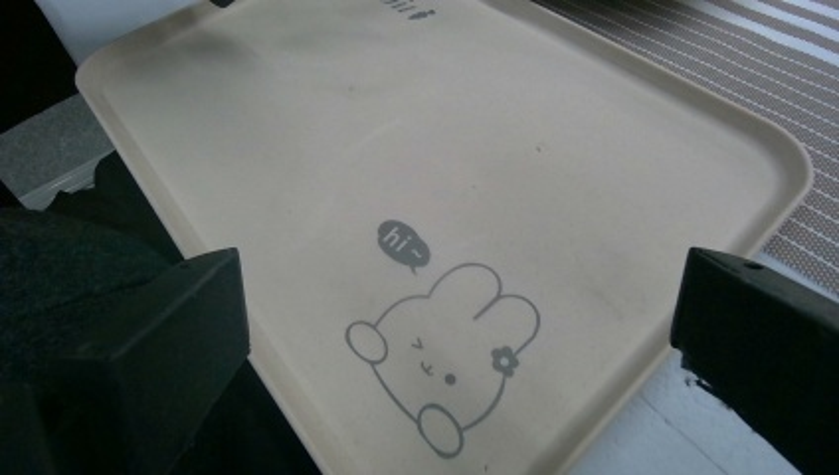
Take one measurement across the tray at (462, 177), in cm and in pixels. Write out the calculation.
Physical size ~ 27.7 cm
Edge pixels: (175, 237), (764, 237)
Size in the image = 764 - 175 = 589 px
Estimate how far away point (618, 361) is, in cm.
17.4
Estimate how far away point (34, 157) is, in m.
1.11
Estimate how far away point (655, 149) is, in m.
0.23
